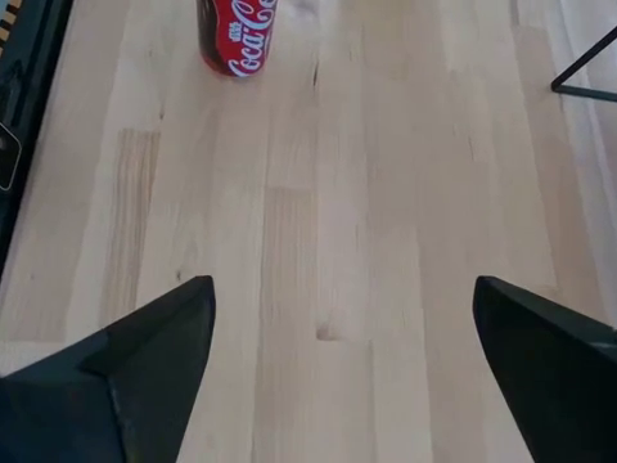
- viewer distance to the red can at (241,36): 34.1 centimetres
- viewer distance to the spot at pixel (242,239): 35.0 centimetres
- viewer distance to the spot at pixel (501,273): 38.9 centimetres
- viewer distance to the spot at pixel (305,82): 41.3 centimetres
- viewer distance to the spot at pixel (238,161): 37.1 centimetres
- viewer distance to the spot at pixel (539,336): 8.1 centimetres
